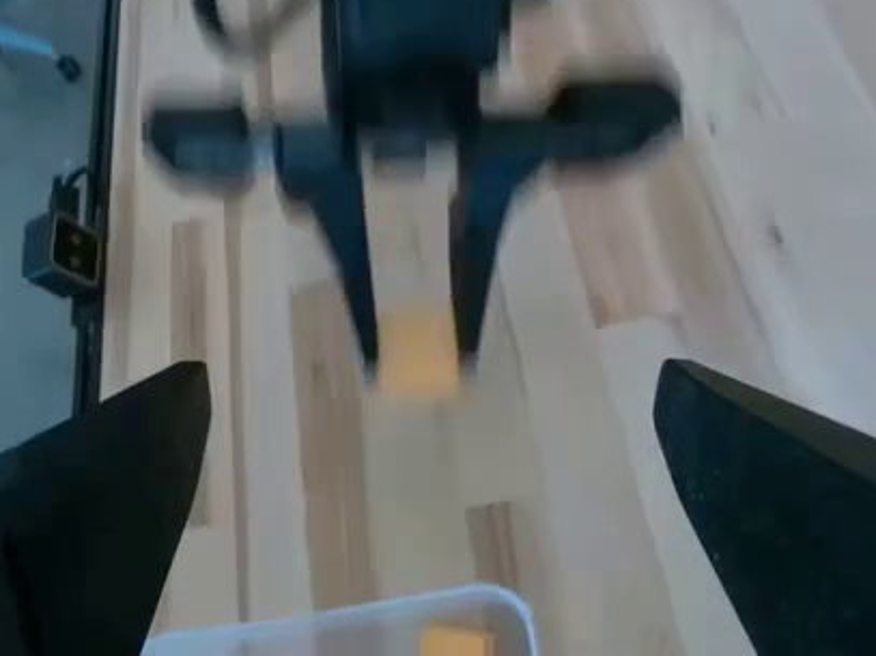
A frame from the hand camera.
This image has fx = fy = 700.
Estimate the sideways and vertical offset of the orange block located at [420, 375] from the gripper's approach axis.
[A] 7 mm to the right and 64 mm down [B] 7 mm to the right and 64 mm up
A
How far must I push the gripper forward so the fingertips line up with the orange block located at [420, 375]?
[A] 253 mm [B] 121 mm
B
